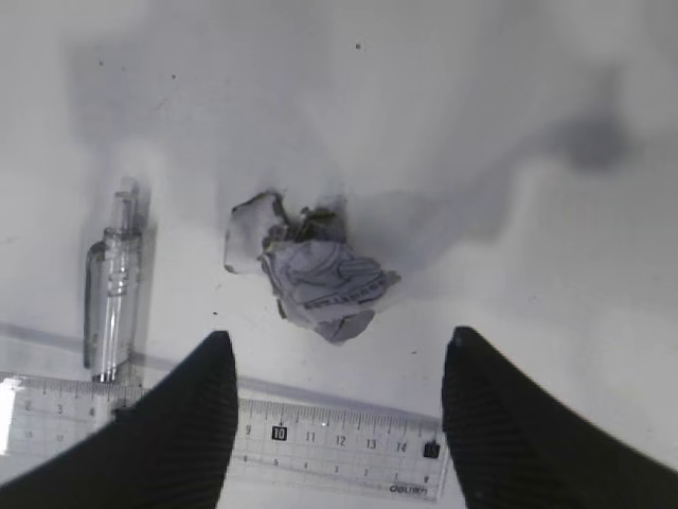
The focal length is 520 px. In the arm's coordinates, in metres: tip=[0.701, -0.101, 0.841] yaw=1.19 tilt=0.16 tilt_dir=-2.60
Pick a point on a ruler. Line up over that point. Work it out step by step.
Ruler: pixel (335, 450)
Going straight down, the gripper lands at: (343, 308)
Error right in the picture ≈ -0.004 m
Error up in the picture ≈ -0.061 m
Picture right, in the arm's axes = (cos(yaw), sin(yaw)) = (cos(1.19), sin(1.19)) = (0.372, 0.928)
Picture up, in the arm's axes = (-sin(yaw), cos(yaw)) = (-0.928, 0.372)
Move = error right × picture right + error up × picture up = -0.004 × (0.372, 0.928) + (-0.061) × (-0.928, 0.372) = (0.055, -0.026) m
New position = tip + move = (0.701, -0.101) + (0.055, -0.026) = (0.756, -0.127) m
Length of the move = √(0.055² + (-0.026)²) = 0.061 m
Lined up to begin with (within 0.02 m)? 0.061 ≥ 0.02, so no
